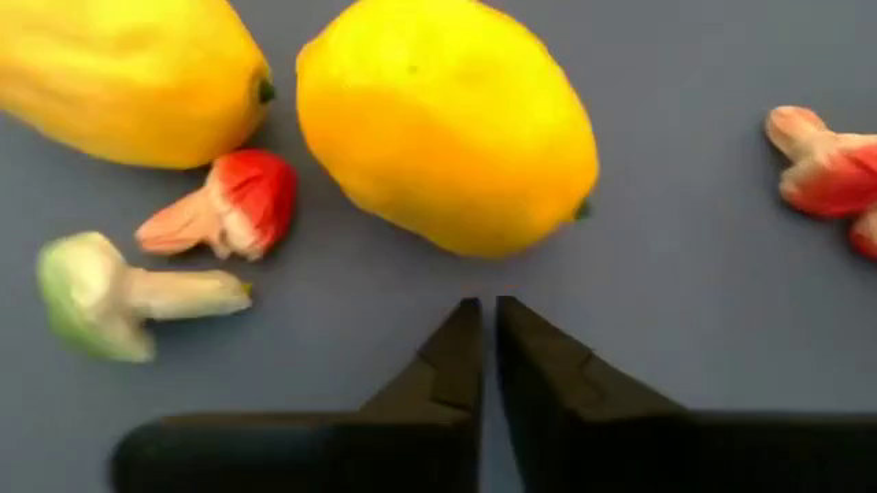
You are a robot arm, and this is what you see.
TCP lateral offset to the yellow lemon: Left 0.009 meters
Up/down to aim the jaws at the yellow lemon (camera frame): Up
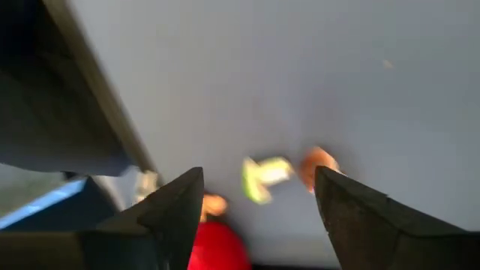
TCP lateral offset to the red strawberry at <215, 249>: Left 0.029 meters
Up/down to aim the jaws at the red strawberry at <215, 249> (camera frame): Down
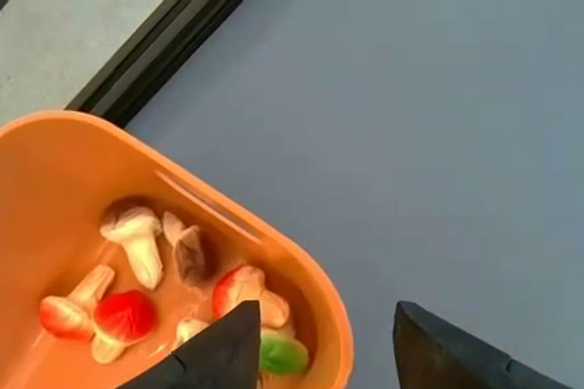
TCP lateral offset to the orange basket at <16, 188>: Left 0.113 meters
Up/down to aim the jaws at the orange basket at <16, 188> (camera frame): Up
